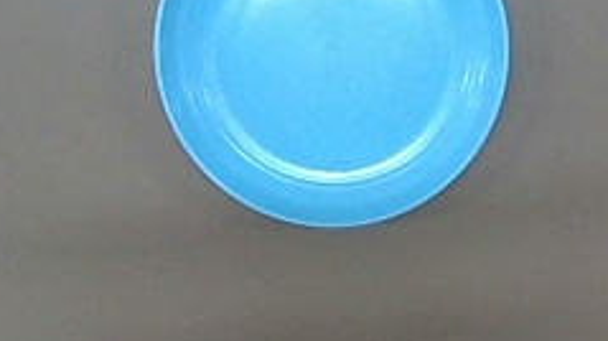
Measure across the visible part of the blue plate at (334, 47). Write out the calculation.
True size ≈ 19.9 cm
Opposite edges: (153, 49), (510, 49)
Size in pixels = 510 − 153 = 357 px
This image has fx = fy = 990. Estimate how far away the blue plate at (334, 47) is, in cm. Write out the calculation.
Distance from the camera = focal length × true size / size in pixels = 990 × 19.9 / 357 = 55.2 cm
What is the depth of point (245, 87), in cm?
56.8
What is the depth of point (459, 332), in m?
0.611
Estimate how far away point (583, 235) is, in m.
0.599
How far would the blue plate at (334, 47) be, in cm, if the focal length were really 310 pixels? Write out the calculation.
Distance from the camera = focal length × true size / size in pixels = 310 × 19.9 / 357 = 17.3 cm
